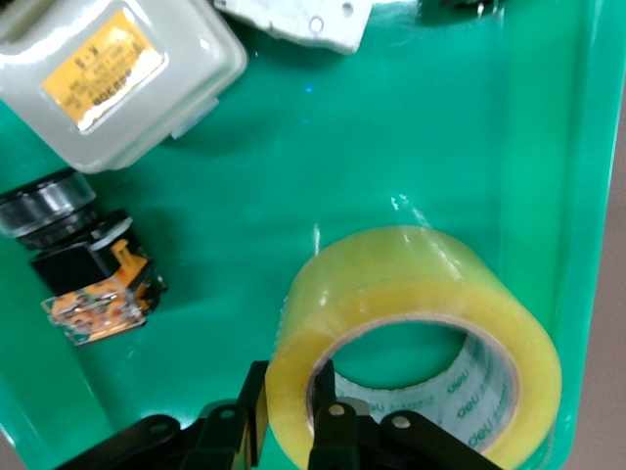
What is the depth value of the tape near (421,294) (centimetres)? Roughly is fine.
12cm
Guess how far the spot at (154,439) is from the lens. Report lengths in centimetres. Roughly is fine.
10cm
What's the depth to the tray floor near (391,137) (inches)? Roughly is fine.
6in
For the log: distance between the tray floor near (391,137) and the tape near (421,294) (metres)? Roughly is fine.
0.06m
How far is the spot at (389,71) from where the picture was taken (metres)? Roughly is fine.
0.14m
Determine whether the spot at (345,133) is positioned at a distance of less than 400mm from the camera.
yes
